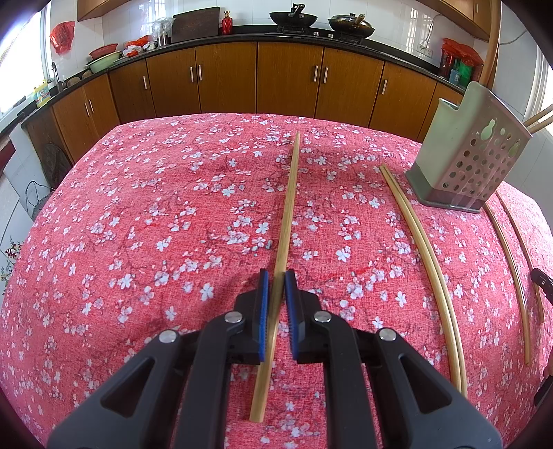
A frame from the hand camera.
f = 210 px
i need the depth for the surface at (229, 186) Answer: around 175 millimetres
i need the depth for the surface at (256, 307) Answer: around 85 millimetres
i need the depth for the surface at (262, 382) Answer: around 86 millimetres
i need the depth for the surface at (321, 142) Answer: around 231 millimetres
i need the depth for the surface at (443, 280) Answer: around 122 millimetres
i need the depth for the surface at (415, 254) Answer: around 141 millimetres
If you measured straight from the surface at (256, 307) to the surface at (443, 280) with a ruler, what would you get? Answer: around 143 millimetres
